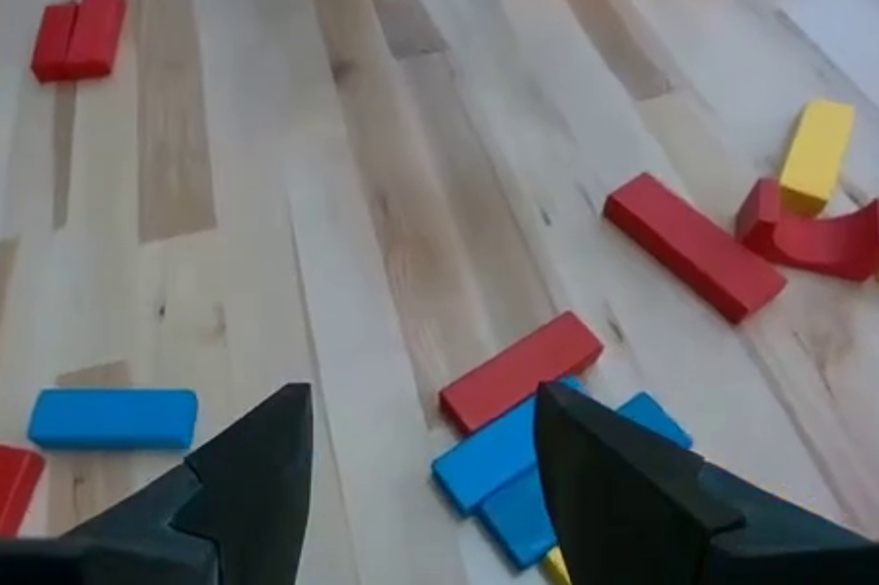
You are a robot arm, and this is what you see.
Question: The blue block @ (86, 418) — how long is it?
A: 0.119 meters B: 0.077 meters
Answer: B

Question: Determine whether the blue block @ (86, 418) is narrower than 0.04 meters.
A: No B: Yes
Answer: B

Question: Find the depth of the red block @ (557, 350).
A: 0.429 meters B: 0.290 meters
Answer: B

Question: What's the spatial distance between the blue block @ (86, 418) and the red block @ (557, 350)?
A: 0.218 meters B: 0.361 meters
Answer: A

